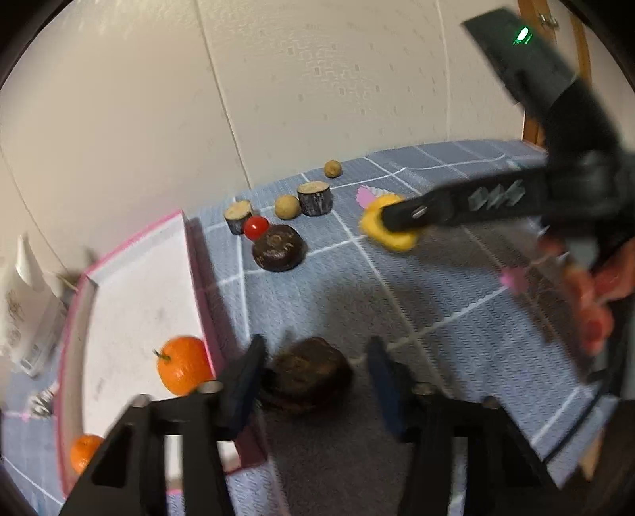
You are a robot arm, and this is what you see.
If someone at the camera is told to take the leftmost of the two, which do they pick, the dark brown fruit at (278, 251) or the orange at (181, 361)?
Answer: the orange
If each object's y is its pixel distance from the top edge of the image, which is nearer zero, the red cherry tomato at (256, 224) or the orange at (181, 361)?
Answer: the red cherry tomato
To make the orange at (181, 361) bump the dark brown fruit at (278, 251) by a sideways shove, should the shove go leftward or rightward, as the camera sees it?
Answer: rightward
